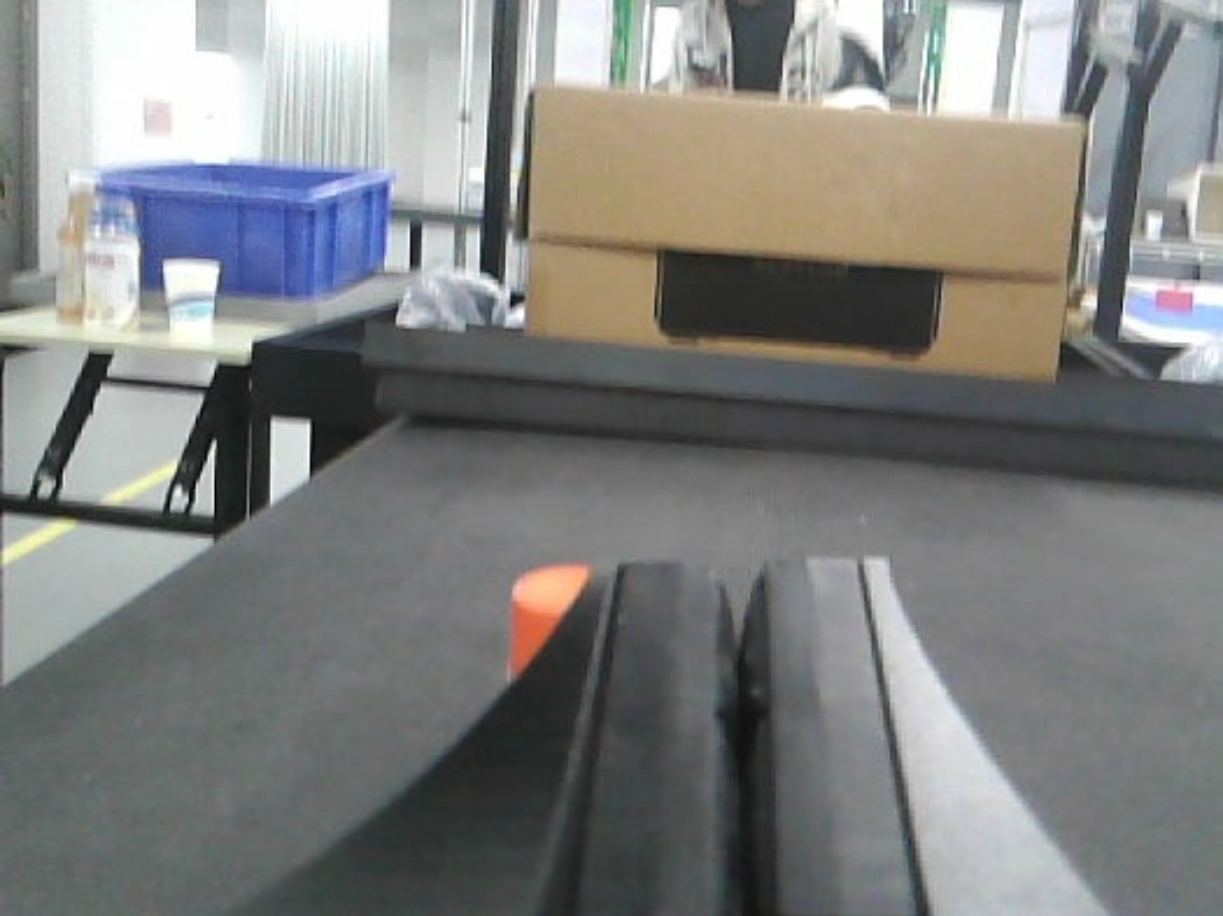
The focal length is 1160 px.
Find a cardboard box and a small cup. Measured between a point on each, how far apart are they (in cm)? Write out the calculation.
Cardboard box: pixel (716, 224), depth: about 97.5 cm
Small cup: pixel (189, 276), depth: about 151.7 cm
Difference across the image: about 68.9 cm
Depth difference = 151.7 - 97.5 = 54.2 cm
Distance = sqrt(difference across the image^2 + depth difference^2) = sqrt(68.9^2 + 54.2^2) = 87.7 cm
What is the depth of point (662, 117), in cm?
96.2
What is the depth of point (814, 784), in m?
0.08
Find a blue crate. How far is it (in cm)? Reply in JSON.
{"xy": [292, 231], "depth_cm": 160.9}
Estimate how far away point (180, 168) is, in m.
1.90
